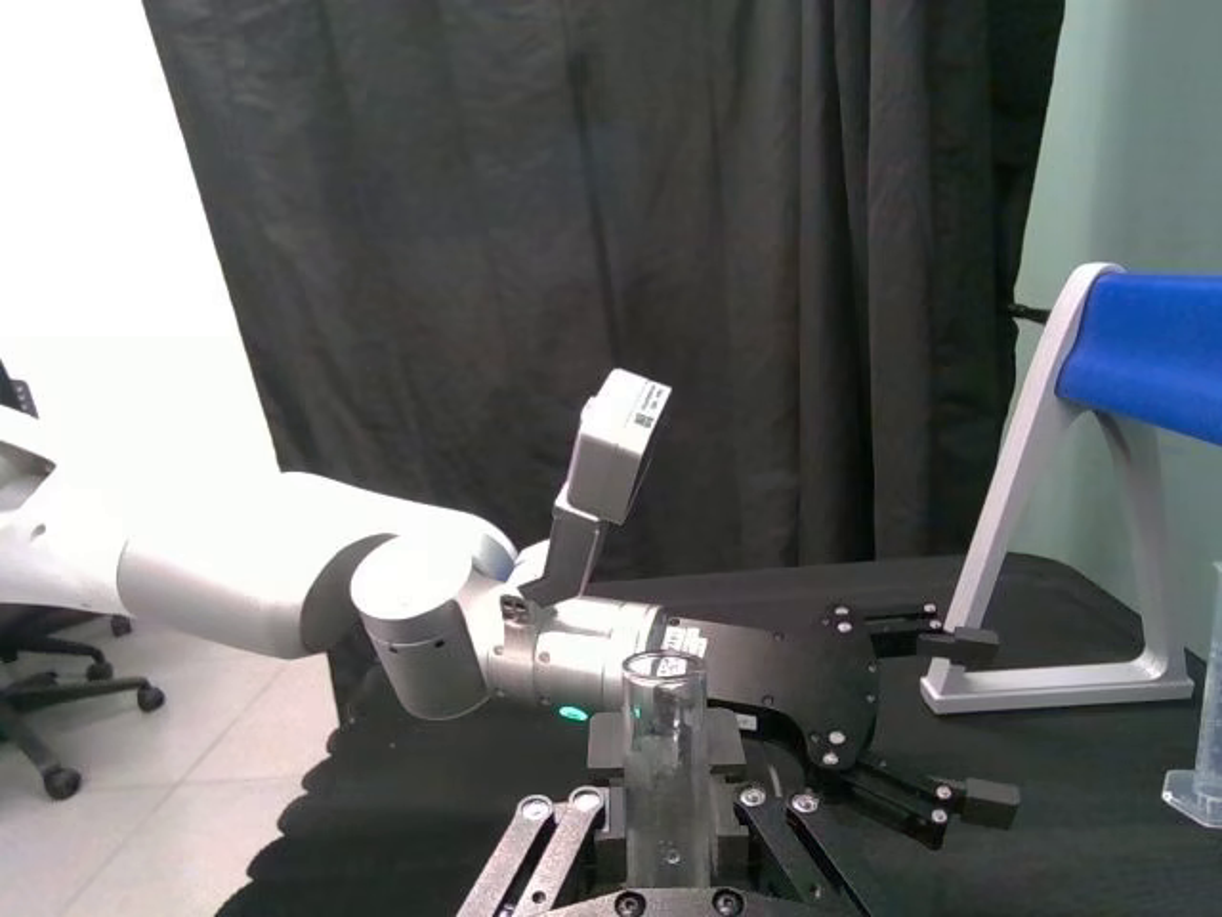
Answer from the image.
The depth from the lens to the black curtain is one hundred eighteen centimetres.
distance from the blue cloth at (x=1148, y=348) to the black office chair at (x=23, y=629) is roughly two hundred seventy centimetres
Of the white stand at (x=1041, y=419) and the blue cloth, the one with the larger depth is the white stand.
